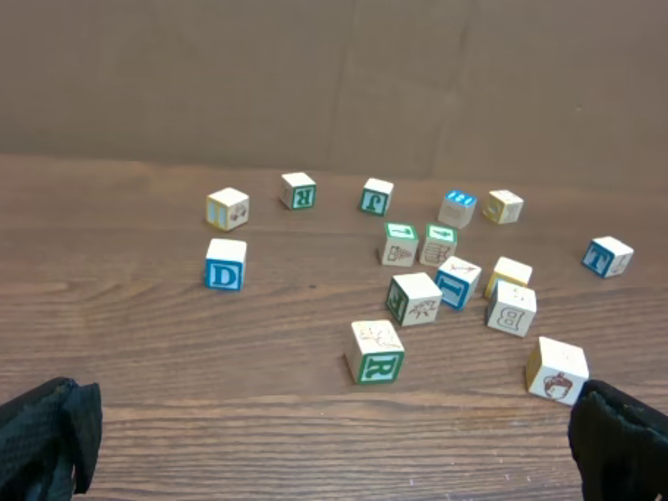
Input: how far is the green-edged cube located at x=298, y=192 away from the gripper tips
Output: 43.4 cm
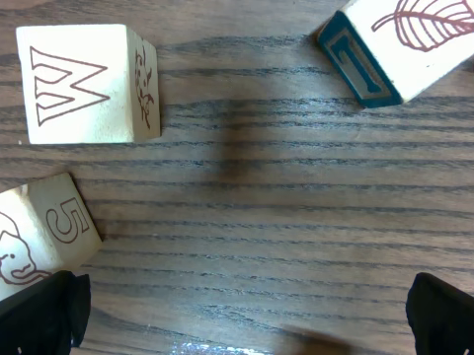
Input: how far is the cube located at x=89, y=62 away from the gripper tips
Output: 7.5 cm
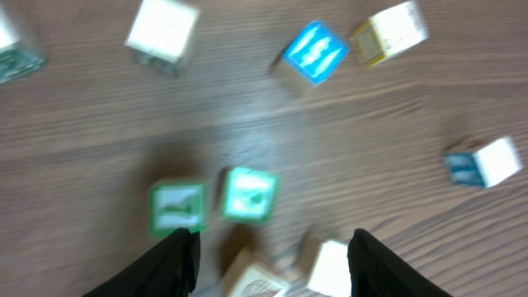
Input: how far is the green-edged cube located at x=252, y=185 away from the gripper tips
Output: 6.7 cm
